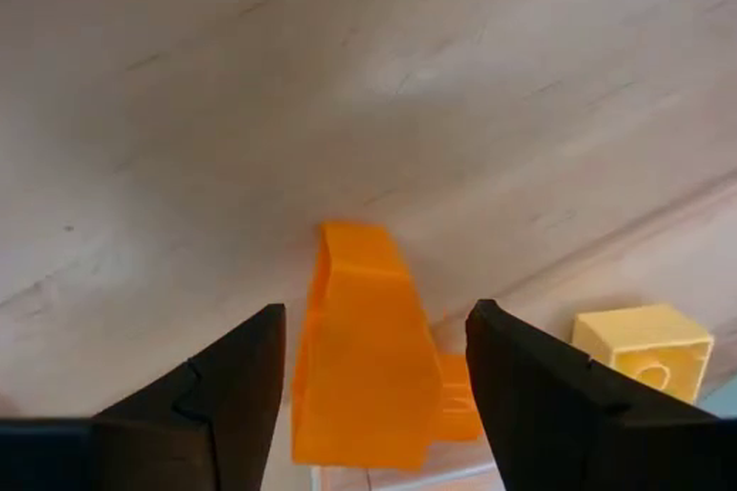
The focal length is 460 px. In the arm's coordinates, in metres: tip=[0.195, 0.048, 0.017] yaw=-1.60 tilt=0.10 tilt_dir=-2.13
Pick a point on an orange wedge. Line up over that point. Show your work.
Orange wedge: at (364, 341)
Where the gripper would land: (375, 320)
Gap right in the picture ≈ -0.004 m
Gap up in the picture ≈ -0.001 m
Picture right, in the arm's axes = (cos(yaw), sin(yaw)) = (cos(-1.60), sin(-1.60)) = (-0.029, -1.000)
Picture up, in the arm's axes = (-sin(yaw), cos(yaw)) = (1.000, -0.029)
Move = gap right × picture right + gap up × picture up = -0.004 × (-0.029, -1.000) + (-0.001) × (1.000, -0.029) = (-0.001, 0.004) m
New position = tip + move = (0.195, 0.048) + (-0.001, 0.004) = (0.194, 0.052) m
Length of the move = √((-0.001)² + 0.004²) = 0.004 m
Lined up already (within 0.02 m)? 0.004 < 0.02, so yes
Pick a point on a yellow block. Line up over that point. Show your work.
Yellow block: at (643, 345)
Where the gripper would land: (375, 320)
Gap right in the picture ≈ 0.083 m
Gap up in the picture ≈ -0.021 m
Picture right, in the arm's axes = (cos(yaw), sin(yaw)) = (cos(-1.60), sin(-1.60)) = (-0.029, -1.000)
Picture up, in the arm's axes = (-sin(yaw), cos(yaw)) = (1.000, -0.029)
Move = gap right × picture right + gap up × picture up = 0.083 × (-0.029, -1.000) + (-0.021) × (1.000, -0.029) = (-0.023, -0.082) m
New position = tip + move = (0.195, 0.048) + (-0.023, -0.082) = (0.172, -0.034) m
Length of the move = √((-0.023)² + (-0.082)²) = 0.085 m
Lined up already (within 0.02 m)? 0.085 ≥ 0.02, so no
